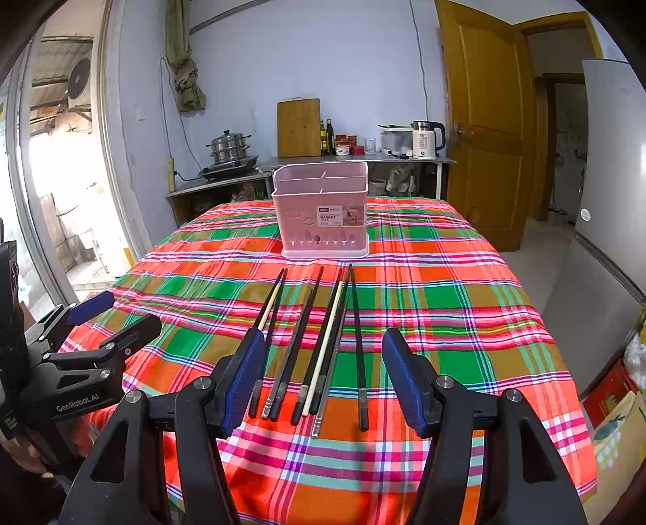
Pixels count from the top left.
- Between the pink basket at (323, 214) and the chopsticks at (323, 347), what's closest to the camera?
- the chopsticks
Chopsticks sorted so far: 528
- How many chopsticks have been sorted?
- 528 chopsticks
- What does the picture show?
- A robot gripper faces a table with a bright plaid cloth, a pile of chopsticks and a pink basket in a kitchen.
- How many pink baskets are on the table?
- There is one pink basket on the table.
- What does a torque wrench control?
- How tightly a bolt is turned
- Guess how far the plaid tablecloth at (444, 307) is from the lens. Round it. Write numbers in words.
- eleven inches
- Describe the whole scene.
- A table covered in a colourful plaid cloth holds loose chopsticks and a pink divided basket. Behind it, a counter holds a metal pot, a wooden cutting board, bottles and a kettle. A wooden door and a grey fridge are on the right, and black gripper jaws with blue tips reach in from the front.
